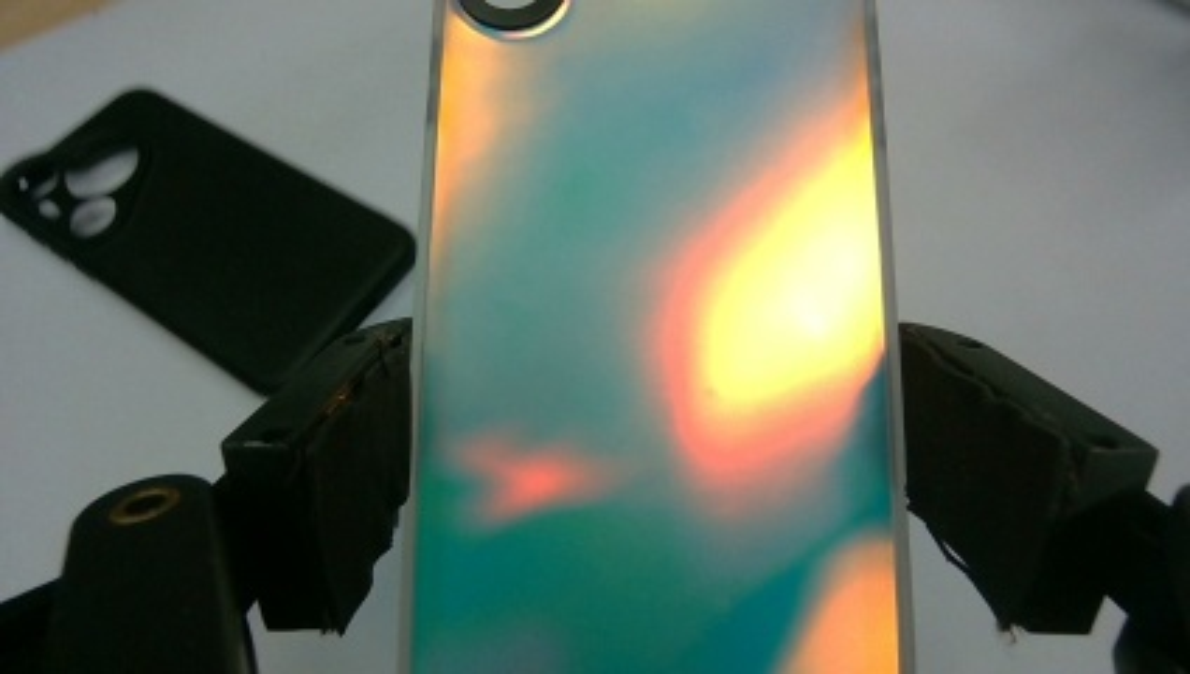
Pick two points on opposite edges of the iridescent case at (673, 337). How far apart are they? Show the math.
Real size ≈ 6.5 cm
Edge pixels: (413, 337), (896, 337)
Apparent size = 896 - 413 = 483 px
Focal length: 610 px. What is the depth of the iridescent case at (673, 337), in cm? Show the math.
Distance from the camera = focal length * real size / apparent size = 610 * 6.5 / 483 = 8.2 cm
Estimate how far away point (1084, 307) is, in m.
0.209
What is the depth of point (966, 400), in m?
0.075
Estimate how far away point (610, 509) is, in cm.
7.9
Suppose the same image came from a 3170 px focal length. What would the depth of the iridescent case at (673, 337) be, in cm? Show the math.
Distance from the camera = focal length * real size / apparent size = 3170 * 6.5 / 483 = 42.7 cm
